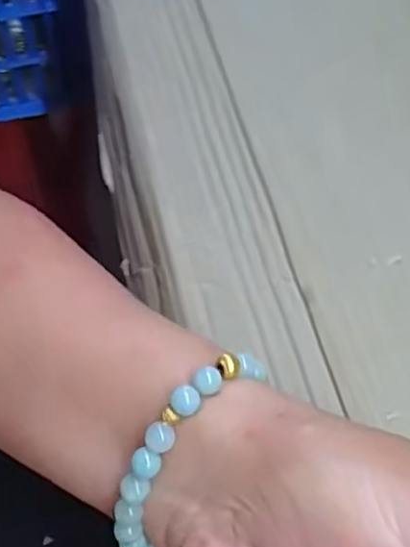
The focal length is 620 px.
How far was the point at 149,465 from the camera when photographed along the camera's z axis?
187 millimetres

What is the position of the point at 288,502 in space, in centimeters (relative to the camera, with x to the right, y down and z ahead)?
(2.2, 6.1, 16.6)

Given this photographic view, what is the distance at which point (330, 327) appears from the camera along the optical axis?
10.75 inches

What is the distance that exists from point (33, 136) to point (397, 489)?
1.961 feet

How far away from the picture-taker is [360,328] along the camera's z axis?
27.7cm

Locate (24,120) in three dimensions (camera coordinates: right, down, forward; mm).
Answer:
(-189, -161, 648)

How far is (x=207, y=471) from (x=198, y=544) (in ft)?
0.074

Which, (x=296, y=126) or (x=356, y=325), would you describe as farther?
(x=296, y=126)

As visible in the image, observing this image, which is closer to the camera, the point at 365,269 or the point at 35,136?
the point at 365,269

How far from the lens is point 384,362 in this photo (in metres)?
0.275

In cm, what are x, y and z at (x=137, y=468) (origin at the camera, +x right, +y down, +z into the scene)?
(-2.0, 5.8, 18.7)

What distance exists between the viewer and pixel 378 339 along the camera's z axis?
0.908ft

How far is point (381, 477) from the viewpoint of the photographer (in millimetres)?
161

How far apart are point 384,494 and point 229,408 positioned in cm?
5.2

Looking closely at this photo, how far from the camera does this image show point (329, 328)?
27.3 centimetres

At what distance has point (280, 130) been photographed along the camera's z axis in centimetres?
64.0

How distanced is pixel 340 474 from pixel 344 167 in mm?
488

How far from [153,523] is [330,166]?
48.0 cm

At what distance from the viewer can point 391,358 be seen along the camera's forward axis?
0.906ft

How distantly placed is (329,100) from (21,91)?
0.314 meters
